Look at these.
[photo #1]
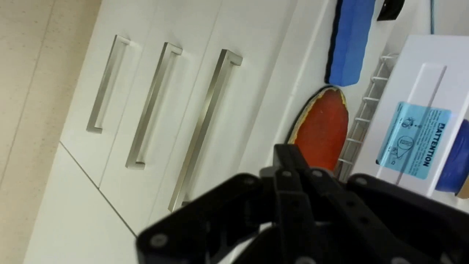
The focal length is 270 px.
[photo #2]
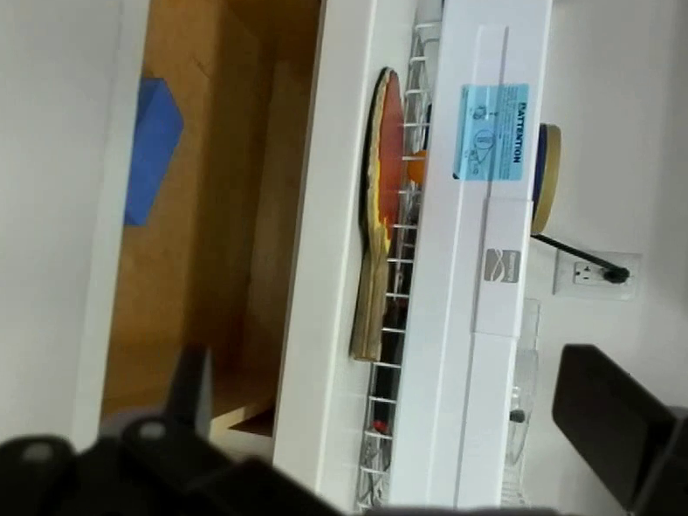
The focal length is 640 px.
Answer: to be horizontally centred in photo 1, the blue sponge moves left.
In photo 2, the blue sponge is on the left.
